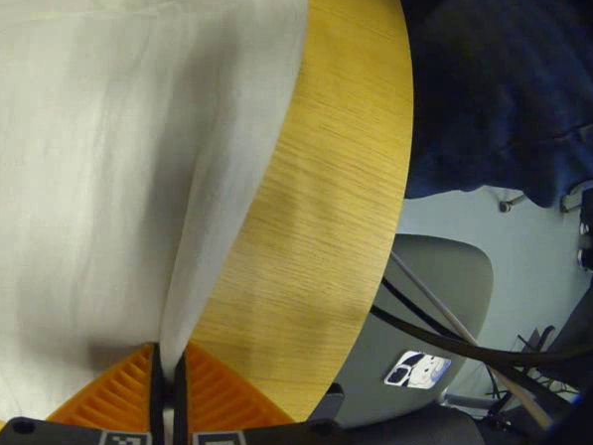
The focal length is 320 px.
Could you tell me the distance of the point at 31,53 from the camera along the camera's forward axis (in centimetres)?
11.8

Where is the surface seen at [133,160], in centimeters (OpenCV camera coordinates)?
(-8.1, -3.7, 14.3)

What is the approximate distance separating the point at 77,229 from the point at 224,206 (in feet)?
0.263

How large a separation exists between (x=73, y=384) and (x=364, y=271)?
0.194 m

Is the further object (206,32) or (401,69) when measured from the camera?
(401,69)

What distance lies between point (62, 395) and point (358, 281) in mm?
202

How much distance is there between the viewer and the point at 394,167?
0.197 metres

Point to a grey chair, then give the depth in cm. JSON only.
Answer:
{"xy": [438, 283], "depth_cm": 68.4}

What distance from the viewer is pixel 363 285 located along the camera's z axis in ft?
0.628

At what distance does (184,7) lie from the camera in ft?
0.483

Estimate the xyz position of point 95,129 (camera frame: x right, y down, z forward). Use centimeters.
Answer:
(-10.2, -5.8, 13.6)

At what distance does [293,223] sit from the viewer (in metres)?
0.176

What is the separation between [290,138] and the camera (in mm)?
175

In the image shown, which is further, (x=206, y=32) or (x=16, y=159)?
(x=206, y=32)

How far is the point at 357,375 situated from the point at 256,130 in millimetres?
622

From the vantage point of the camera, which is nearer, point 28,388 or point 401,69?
point 28,388

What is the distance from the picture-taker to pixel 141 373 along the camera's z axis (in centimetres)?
10.8

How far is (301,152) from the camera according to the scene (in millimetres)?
177

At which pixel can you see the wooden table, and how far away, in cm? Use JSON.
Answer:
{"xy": [332, 181], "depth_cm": 18.3}
